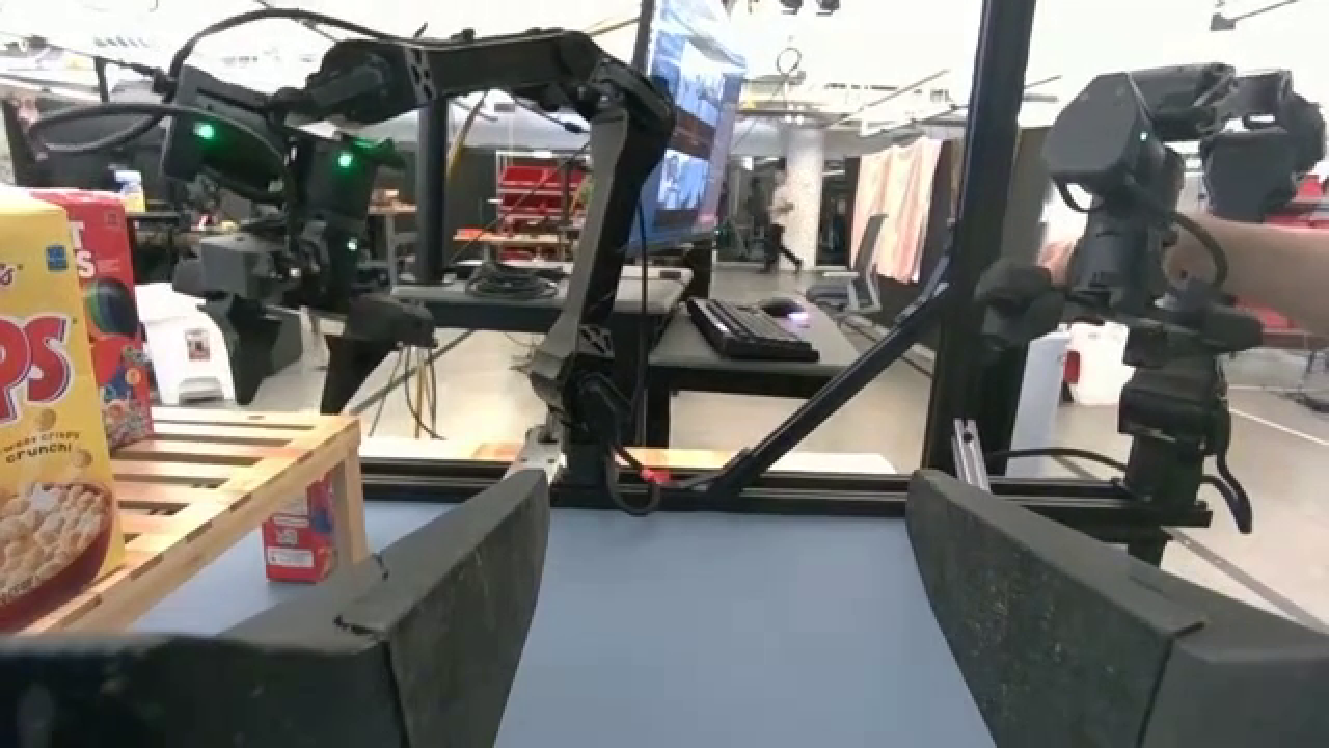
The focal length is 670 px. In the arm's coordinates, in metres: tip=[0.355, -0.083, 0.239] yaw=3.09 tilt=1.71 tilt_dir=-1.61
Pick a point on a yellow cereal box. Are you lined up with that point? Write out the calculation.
Yellow cereal box: pixel (63, 543)
Spot straight below the gripper: below the image
Error right in the image ≈ -0.196 m
Error up in the image ≈ 0.088 m
Image right, in the arm's axes = (cos(yaw), sin(yaw)) = (cos(3.09), sin(3.09)) = (-0.999, 0.052)
Image up, in the arm's axes = (-sin(yaw), cos(yaw)) = (-0.052, -0.999)
Move = error right × image right + error up × image up = -0.196 × (-0.999, 0.052) + 0.088 × (-0.052, -0.999) = (0.191, -0.098) m
Goal = tip + move = (0.355, -0.083) + (0.191, -0.098) = (0.546, -0.181) m
Distance to move = √(0.191² + (-0.098)²) = 0.215 m
Lined up (within 0.02 m)? 0.215 ≥ 0.02, so no
